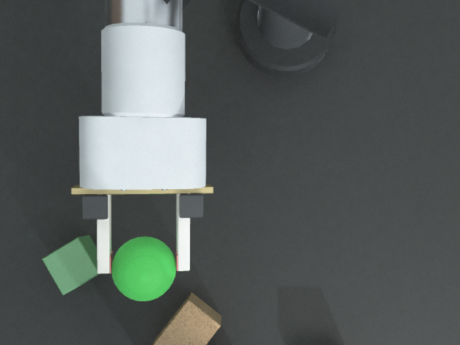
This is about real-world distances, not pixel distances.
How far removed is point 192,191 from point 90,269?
0.555 ft

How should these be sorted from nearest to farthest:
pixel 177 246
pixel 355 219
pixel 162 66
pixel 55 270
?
pixel 162 66 < pixel 177 246 < pixel 55 270 < pixel 355 219

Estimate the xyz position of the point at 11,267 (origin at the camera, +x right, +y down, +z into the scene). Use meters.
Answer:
(-0.249, 0.108, 0.581)

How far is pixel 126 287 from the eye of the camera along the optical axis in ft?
1.419

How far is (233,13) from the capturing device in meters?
0.601

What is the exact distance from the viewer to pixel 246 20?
564 mm

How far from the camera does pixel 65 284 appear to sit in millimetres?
536

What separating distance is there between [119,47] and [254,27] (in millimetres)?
203

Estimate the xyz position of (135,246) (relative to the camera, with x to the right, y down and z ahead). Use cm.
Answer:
(-8.1, 6.4, 43.8)

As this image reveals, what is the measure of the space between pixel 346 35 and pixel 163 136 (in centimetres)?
29.1

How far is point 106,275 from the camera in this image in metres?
0.580

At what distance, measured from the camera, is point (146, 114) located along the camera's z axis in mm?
411

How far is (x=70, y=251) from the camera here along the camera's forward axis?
1.765 ft

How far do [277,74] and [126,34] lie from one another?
8.80 inches

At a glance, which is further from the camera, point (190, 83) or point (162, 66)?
point (190, 83)

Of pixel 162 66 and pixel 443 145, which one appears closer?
pixel 162 66

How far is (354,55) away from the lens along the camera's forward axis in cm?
59.7
